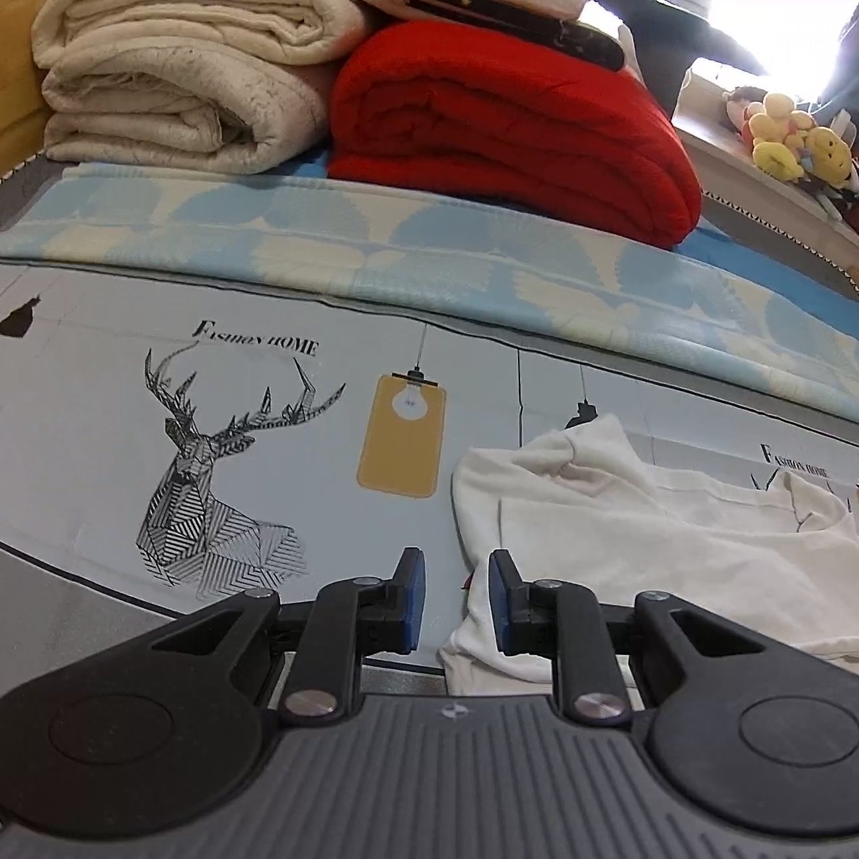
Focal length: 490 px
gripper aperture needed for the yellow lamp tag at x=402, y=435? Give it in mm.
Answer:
60 mm
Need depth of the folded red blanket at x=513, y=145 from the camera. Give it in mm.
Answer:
573 mm
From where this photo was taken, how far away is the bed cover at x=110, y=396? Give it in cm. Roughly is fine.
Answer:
34 cm
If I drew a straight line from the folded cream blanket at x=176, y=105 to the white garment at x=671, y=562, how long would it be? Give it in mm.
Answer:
828 mm
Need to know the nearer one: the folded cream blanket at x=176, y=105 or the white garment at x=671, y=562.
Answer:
The white garment
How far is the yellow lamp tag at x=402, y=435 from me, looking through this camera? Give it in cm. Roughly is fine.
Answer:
38 cm
